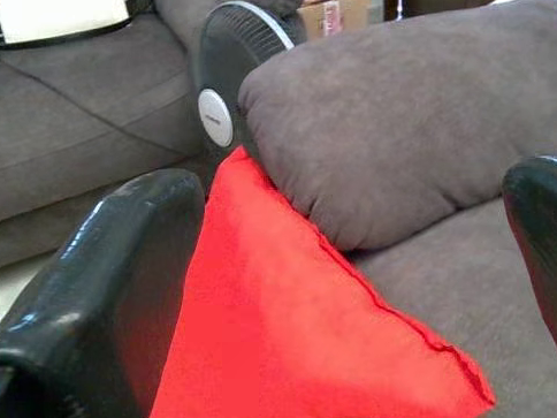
From the viewpoint of this photo, point <549, 400> is 330 mm away.
Point <535, 187> and point <379, 275> differ in depth, and the closer of them is point <535, 187>.
Seen from the camera, point <288, 250> lies at a depth of 439 mm.
The distance from the camera to point <0, 188> is 930 mm.
In camera coordinates, point <525, 183> has a depth of 91 mm.
